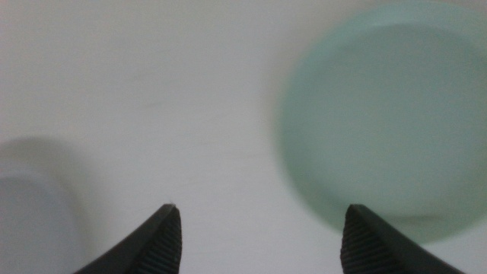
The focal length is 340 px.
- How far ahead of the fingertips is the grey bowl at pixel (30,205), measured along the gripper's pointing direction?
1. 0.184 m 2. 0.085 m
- 1. 0.184 m
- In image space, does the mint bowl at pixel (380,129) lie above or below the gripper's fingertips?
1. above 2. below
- 1. above
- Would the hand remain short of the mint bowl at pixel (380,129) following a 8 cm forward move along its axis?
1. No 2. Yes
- 2. Yes
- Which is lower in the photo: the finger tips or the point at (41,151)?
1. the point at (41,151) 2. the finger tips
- 2. the finger tips
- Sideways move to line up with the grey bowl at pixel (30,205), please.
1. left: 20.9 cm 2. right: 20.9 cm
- 1. left: 20.9 cm
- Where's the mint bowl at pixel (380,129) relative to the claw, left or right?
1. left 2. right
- 2. right
